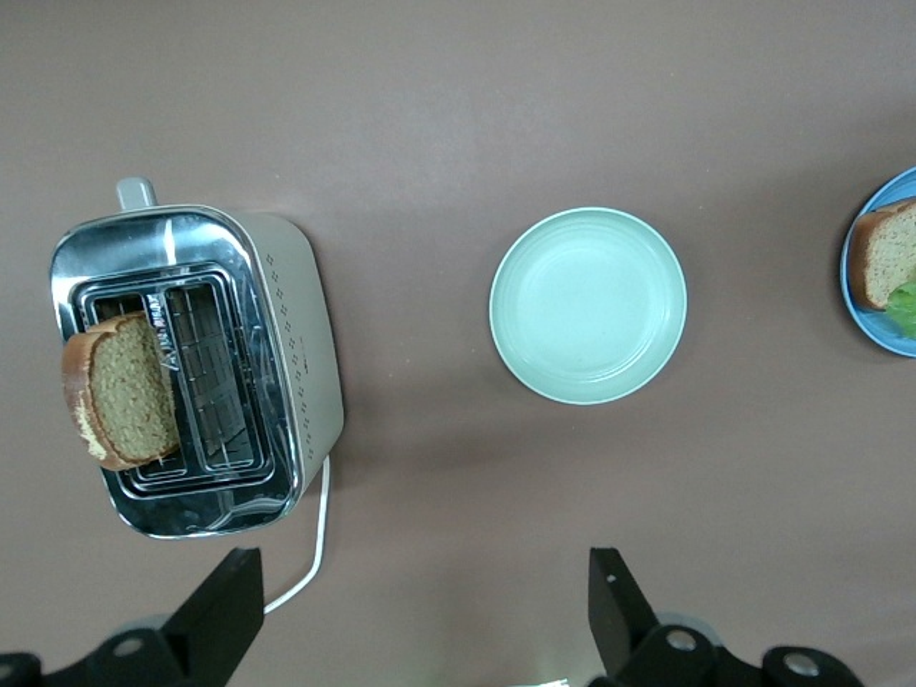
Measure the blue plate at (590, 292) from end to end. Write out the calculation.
Real size ~ 20.0 cm
Opposite edges: (588, 208), (588, 404)
Size in pixels = 404 - 208 = 196 px
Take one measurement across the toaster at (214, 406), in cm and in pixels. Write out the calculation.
Real size ~ 24.5 cm
Opposite edges: (164, 204), (245, 528)
Size in pixels = sqrt((245 - 164)**2 + (528 - 204)**2) = 334 px
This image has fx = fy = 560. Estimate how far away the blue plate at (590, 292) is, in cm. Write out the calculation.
Distance from the camera = focal length * real size / size in pixels = 560 * 20.0 / 196 = 57.1 cm
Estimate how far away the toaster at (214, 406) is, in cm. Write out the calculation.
Distance from the camera = focal length * real size / size in pixels = 560 * 24.5 / 334 = 41.1 cm
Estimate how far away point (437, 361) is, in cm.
58.7
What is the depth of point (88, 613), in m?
0.638
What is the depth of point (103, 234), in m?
0.384
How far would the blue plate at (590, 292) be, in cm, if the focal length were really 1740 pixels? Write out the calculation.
Distance from the camera = focal length * real size / size in pixels = 1740 * 20.0 / 196 = 177.6 cm
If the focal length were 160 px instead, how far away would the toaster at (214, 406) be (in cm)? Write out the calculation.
Distance from the camera = focal length * real size / size in pixels = 160 * 24.5 / 334 = 11.7 cm
